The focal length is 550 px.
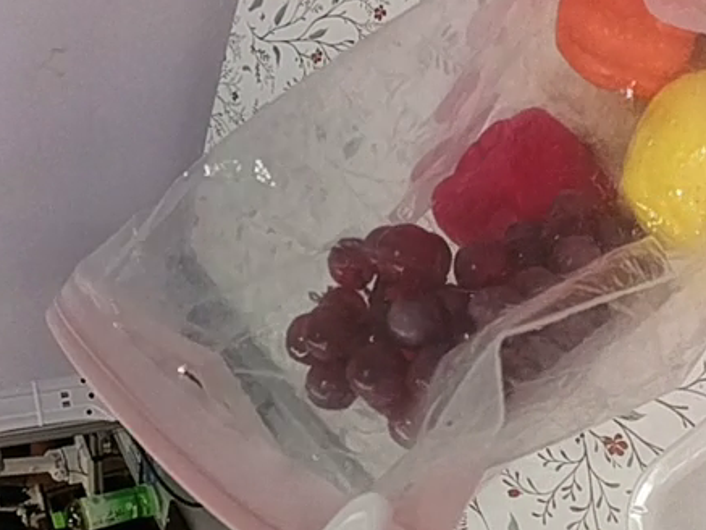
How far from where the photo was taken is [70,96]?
1.946 feet

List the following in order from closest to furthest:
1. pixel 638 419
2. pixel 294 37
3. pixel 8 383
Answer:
pixel 638 419, pixel 294 37, pixel 8 383

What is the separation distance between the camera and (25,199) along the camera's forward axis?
0.620 metres

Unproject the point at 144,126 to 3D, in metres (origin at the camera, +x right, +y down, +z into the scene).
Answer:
(-0.274, -0.181, 0.675)

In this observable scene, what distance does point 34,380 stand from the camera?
750 millimetres

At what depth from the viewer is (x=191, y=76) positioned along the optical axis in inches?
26.67

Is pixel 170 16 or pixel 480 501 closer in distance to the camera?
pixel 480 501

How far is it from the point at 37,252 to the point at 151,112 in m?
0.248

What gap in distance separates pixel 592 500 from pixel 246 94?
1.749 feet

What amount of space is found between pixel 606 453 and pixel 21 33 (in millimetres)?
697

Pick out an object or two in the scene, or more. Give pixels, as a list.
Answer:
- orange fruit (617,13)
- pinkish zipper (172,450)

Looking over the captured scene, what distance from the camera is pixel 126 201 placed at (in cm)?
71.1

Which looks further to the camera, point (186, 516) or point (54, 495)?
point (54, 495)

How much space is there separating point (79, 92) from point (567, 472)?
2.134ft

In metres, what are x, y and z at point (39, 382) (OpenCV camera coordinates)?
(-0.459, 0.177, 0.708)

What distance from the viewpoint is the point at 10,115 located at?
558mm

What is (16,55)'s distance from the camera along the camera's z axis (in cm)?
52.8

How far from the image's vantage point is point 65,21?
1.784ft
